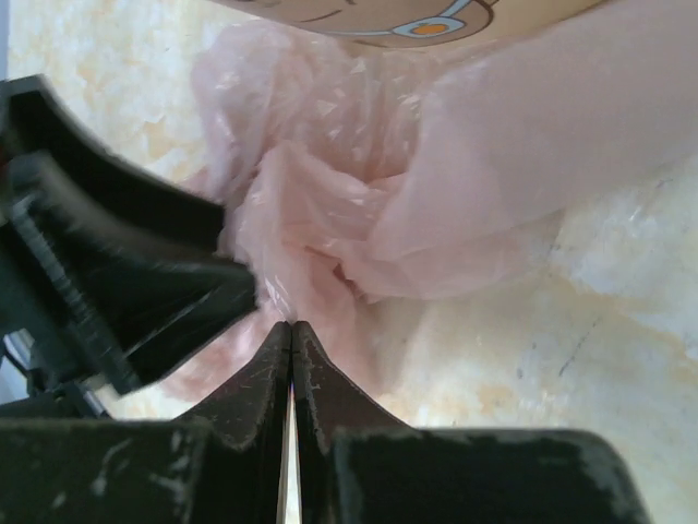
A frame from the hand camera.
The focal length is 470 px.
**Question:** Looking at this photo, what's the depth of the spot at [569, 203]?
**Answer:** 0.160 m

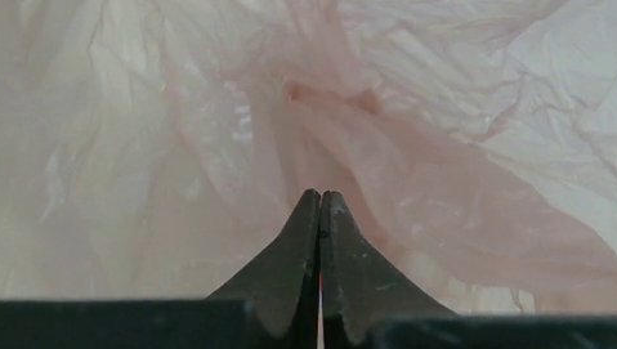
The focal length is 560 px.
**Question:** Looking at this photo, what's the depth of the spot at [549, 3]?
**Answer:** 0.177 m

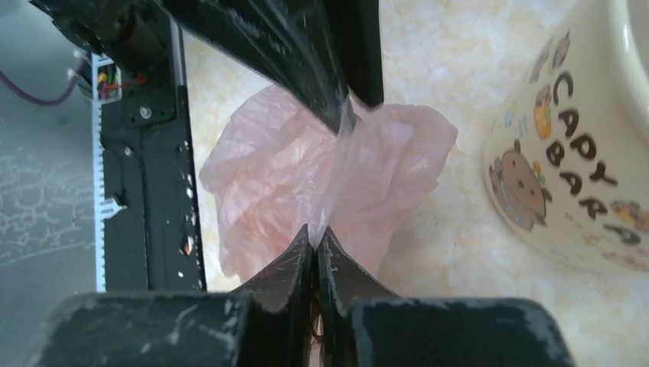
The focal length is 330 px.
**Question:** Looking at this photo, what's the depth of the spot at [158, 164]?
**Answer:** 0.407 m

